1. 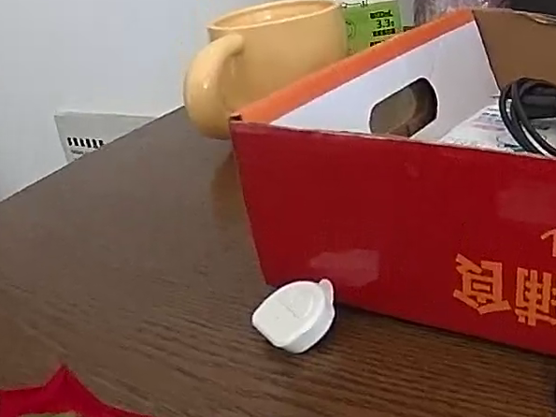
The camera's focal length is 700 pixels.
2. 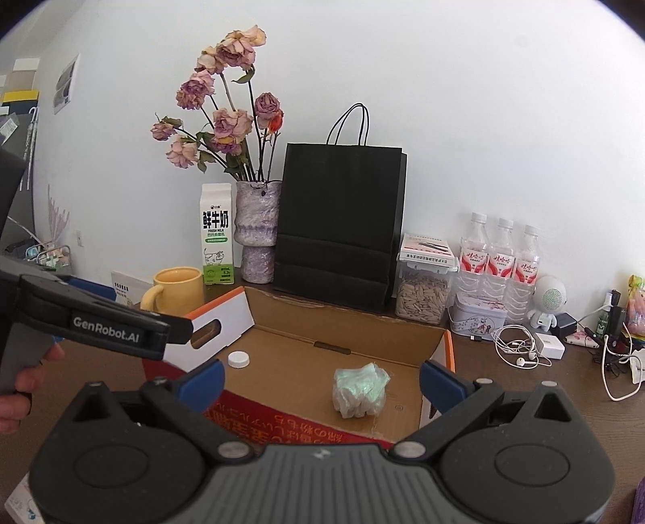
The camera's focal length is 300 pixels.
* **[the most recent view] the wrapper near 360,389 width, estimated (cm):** 5.8
